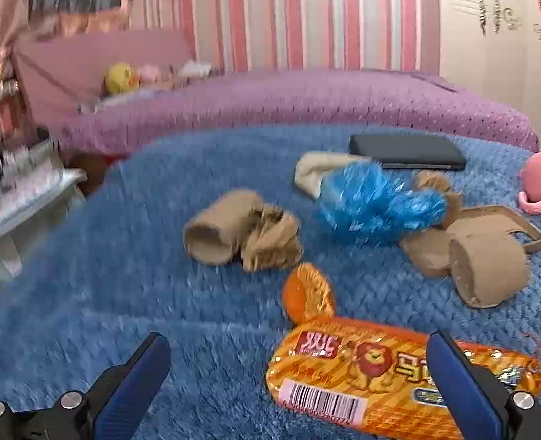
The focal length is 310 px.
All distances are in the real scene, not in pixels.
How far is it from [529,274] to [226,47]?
3132 mm

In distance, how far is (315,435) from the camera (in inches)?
4.71

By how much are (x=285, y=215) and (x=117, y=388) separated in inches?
6.40

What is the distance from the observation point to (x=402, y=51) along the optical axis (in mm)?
2400

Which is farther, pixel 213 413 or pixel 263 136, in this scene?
pixel 263 136

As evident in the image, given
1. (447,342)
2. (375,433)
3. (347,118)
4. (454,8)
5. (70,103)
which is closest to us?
(447,342)

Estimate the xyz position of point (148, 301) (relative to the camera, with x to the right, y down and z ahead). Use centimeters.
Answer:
(-8.7, 5.5, 20.3)

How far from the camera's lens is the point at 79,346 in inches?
6.28

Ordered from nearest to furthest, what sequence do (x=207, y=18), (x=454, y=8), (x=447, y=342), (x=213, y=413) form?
1. (x=447, y=342)
2. (x=213, y=413)
3. (x=454, y=8)
4. (x=207, y=18)

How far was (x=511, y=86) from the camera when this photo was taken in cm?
177.0

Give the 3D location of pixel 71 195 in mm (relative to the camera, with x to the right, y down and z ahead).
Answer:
(-486, -68, 650)

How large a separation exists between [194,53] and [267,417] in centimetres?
328.2

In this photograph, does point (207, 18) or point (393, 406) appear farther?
point (207, 18)

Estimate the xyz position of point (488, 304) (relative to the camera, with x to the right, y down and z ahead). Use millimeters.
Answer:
(142, 53, 163)

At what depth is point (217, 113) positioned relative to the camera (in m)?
1.04

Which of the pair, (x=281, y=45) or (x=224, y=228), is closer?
(x=224, y=228)

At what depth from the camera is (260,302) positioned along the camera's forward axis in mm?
197

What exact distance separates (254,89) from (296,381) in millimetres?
1323

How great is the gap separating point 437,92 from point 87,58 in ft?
6.28

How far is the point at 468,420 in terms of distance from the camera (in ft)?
0.20

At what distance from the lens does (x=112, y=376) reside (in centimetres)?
7.4

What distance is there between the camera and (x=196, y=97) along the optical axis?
4.261 feet

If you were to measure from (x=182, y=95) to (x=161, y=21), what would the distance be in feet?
5.52
